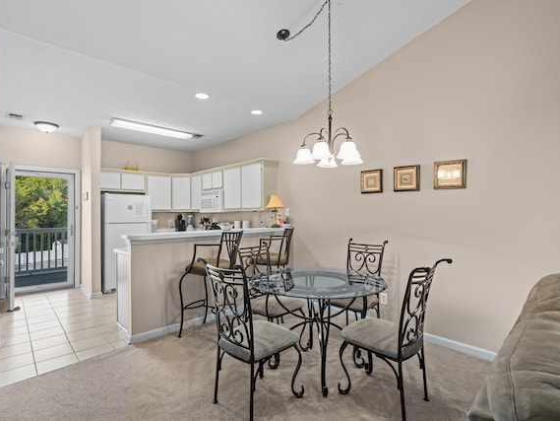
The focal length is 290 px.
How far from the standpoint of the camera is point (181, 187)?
19.5ft

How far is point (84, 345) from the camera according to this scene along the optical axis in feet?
9.48

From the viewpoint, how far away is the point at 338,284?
2336 millimetres

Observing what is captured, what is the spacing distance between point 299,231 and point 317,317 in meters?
2.01

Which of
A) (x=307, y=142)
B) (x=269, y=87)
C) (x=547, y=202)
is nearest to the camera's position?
(x=547, y=202)

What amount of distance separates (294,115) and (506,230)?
9.24 feet

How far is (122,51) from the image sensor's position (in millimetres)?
2601

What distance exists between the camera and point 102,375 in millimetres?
2355

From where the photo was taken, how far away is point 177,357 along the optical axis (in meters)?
2.65

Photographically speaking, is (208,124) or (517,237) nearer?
(517,237)

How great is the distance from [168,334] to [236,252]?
118cm

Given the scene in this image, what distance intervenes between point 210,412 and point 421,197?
105 inches

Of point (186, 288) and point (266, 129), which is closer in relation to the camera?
point (186, 288)

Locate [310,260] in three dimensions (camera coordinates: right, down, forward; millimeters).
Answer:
(421, 700, 4107)

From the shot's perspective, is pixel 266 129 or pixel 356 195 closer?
pixel 356 195

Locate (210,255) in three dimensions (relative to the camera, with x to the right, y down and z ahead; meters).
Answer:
(-0.85, 0.54, 3.51)

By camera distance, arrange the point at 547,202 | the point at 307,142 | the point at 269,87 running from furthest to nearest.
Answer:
the point at 307,142, the point at 269,87, the point at 547,202

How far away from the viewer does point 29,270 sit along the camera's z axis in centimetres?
561

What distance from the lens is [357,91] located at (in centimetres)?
358

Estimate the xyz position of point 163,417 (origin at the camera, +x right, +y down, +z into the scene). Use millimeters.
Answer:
(-748, 1327, 1868)

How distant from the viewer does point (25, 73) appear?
9.34ft

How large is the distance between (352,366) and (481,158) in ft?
7.15

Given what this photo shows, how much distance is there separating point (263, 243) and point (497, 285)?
2.53 metres
